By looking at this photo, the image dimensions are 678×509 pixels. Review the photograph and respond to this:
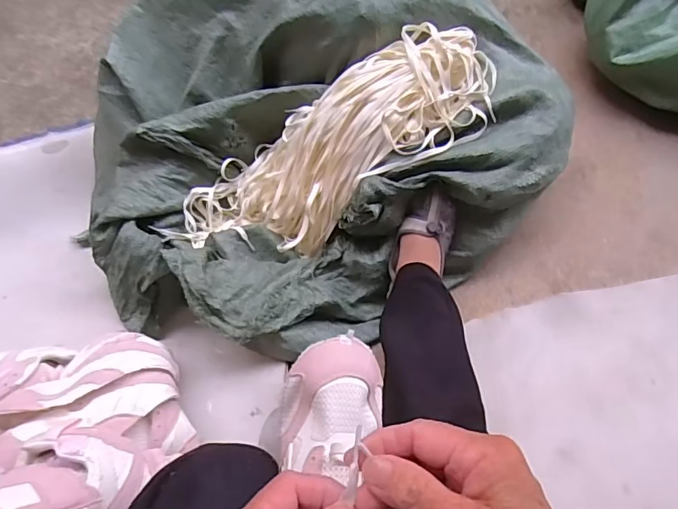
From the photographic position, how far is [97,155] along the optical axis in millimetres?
909

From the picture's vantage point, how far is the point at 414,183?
71.0 centimetres

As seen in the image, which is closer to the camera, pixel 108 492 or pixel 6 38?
pixel 108 492

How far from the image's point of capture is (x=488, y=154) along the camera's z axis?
0.71 metres

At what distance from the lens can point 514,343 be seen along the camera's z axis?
756 millimetres

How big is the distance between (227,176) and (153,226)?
14.7cm

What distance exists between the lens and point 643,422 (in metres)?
0.71

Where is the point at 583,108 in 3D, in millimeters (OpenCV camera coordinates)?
(504, -301, 1009)

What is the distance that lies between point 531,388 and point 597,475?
0.14 m

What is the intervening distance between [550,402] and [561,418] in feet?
0.08

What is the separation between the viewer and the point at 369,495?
9.85 inches

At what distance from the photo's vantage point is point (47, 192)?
0.94 metres

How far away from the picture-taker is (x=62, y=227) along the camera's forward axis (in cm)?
91.5

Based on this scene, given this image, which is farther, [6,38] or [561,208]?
[6,38]

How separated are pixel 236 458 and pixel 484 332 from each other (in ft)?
1.55

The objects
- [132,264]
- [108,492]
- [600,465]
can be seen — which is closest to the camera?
[108,492]

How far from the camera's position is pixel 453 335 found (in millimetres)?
597

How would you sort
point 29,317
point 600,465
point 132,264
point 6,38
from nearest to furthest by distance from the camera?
point 600,465 < point 132,264 < point 29,317 < point 6,38

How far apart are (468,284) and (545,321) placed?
5.31 inches

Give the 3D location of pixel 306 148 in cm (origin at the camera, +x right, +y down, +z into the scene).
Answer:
(-5.0, -16.2, 75.0)

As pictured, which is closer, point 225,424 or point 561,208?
point 225,424

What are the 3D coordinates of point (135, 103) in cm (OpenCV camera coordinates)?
(-33.9, -25.2, 81.5)

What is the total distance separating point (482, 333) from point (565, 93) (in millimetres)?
391
